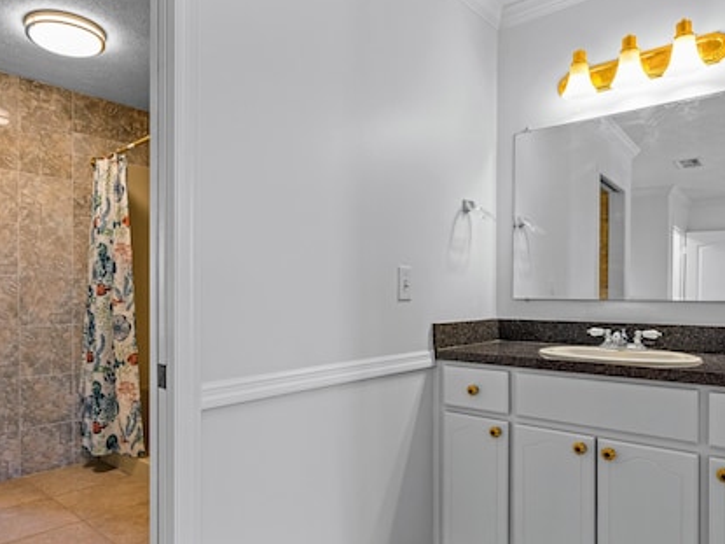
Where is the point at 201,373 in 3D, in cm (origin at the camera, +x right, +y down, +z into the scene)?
(-39, 25, 127)

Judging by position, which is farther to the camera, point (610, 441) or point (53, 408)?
point (53, 408)

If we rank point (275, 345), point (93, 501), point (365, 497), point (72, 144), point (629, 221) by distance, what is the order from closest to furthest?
point (275, 345)
point (365, 497)
point (629, 221)
point (93, 501)
point (72, 144)

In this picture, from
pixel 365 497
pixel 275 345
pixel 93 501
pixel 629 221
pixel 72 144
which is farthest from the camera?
pixel 72 144

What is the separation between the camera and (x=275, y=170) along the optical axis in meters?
1.48

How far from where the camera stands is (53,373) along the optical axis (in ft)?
10.6

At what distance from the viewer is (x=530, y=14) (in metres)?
2.47

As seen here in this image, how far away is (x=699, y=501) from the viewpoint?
1.54m

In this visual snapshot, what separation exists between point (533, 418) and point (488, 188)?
1.09 meters

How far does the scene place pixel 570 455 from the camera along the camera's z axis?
176 centimetres

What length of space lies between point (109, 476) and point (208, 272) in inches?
98.1

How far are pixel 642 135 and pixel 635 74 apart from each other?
0.77ft

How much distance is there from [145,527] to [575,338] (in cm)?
217

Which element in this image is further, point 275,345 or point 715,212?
point 715,212

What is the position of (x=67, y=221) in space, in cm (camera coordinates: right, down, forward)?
(-187, -32, 333)

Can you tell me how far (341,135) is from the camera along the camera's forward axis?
1716 millimetres

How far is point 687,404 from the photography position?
5.15 ft

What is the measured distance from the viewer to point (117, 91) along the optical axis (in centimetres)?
337

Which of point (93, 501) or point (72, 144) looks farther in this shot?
point (72, 144)

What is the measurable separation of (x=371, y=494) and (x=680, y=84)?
6.26ft

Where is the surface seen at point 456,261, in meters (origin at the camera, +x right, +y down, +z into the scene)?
(0.39, -0.04, 2.24)

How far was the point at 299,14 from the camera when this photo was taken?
5.21ft

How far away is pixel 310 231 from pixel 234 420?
58 centimetres
